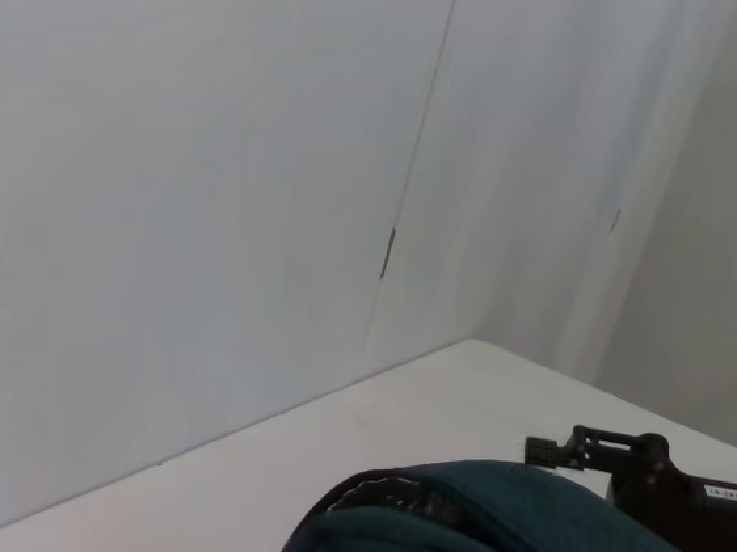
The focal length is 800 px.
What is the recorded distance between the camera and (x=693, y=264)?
58.66 inches

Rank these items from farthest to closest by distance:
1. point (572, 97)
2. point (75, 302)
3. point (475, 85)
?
point (572, 97) → point (475, 85) → point (75, 302)

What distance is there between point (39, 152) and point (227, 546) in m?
0.234

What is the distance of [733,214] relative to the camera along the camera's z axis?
1.453m

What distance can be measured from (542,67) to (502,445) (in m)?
0.367

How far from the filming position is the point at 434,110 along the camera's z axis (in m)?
0.631

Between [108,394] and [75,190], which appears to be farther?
[108,394]

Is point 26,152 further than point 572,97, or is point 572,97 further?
point 572,97

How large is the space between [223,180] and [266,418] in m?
0.215

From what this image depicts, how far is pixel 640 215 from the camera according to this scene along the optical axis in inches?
54.78

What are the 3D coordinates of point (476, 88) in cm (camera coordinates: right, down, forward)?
(9.1, -15.8, 67.8)

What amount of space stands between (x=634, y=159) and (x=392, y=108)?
29.32 inches

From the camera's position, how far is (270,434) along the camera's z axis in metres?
0.578

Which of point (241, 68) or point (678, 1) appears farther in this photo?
point (678, 1)

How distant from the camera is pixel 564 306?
1184 millimetres

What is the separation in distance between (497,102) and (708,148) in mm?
896

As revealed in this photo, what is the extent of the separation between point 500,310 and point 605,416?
0.192 metres

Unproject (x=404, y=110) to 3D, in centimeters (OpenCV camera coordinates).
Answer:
(2.7, -12.2, 59.1)

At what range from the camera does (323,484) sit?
21.00 inches

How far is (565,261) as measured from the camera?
110.2 cm

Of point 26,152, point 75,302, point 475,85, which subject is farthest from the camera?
point 475,85

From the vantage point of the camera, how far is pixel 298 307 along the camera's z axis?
0.566m

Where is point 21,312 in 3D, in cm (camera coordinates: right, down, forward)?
(-15.8, 1.7, 36.8)
